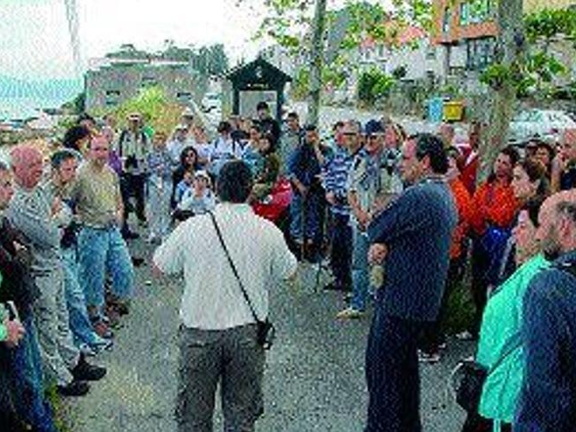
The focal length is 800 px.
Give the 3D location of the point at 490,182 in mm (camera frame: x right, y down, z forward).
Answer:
(1828, -300, 7254)

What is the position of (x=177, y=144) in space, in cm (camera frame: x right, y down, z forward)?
(-168, -109, 1225)

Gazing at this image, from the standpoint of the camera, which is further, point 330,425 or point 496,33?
point 496,33

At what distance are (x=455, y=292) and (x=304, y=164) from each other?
3534 mm

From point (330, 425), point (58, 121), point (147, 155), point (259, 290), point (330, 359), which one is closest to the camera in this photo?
point (259, 290)

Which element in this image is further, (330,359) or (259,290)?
(330,359)

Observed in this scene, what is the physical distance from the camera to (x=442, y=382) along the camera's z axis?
6.58 m

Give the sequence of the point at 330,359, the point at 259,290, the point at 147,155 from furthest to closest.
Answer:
the point at 147,155, the point at 330,359, the point at 259,290

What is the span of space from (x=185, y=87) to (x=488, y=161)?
39.9m

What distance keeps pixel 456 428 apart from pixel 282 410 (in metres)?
1.27

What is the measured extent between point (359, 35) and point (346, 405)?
42.6ft

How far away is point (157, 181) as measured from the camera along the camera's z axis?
11770 millimetres

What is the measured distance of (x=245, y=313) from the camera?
14.3 feet

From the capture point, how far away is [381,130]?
8.29 metres

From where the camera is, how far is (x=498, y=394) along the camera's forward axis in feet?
11.4

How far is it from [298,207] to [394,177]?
128 inches

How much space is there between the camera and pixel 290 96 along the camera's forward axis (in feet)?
167

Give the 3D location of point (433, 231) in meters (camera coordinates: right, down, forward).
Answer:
(0.88, 0.10, 4.85)

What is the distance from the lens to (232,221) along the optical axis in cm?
432

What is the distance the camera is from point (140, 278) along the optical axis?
984 centimetres

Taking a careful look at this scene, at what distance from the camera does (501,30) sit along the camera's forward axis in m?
8.36

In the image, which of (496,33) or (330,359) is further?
(496,33)

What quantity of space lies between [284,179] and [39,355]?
672 centimetres
